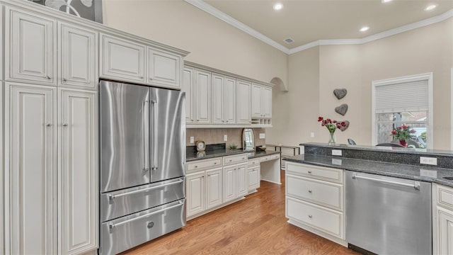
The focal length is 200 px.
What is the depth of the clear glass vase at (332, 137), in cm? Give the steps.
Endpoints: (331, 131), (332, 144)
Actual size ≈ 18.4 cm
Apparent size = √((332 - 331)² + (144 - 131)²) = 13 px
Distance from the camera = focal length × actual size / apparent size = 200 × 18.4 / 13 = 283.1 cm
